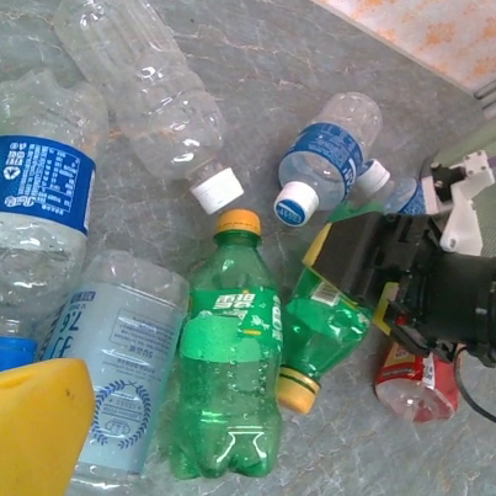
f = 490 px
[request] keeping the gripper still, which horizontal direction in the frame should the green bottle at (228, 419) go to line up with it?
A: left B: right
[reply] B
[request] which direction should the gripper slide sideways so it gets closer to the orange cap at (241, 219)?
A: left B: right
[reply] A
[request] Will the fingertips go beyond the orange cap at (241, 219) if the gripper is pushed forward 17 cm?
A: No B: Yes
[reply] A
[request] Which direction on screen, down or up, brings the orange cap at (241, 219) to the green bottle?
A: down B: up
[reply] A
